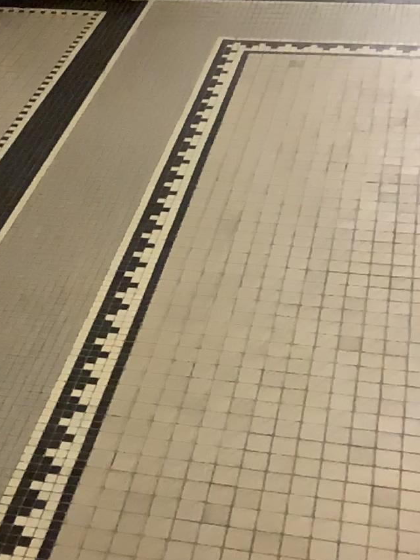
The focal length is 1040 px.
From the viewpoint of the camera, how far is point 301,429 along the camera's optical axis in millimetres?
1879

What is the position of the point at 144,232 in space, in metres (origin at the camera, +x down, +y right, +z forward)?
(-0.11, -0.15, 2.44)

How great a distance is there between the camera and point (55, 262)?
7.68ft

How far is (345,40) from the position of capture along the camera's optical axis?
10.9 feet

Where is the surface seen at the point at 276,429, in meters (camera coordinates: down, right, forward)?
(0.27, 0.12, 1.88)

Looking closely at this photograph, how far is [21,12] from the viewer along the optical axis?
12.1 ft

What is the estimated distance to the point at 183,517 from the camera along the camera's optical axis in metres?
1.71

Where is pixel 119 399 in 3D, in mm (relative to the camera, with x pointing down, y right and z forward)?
(226, -170, 1954)

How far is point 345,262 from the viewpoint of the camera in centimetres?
231

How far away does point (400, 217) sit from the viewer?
2455mm

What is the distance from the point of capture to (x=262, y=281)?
226cm

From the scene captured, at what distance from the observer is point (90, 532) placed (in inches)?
66.4
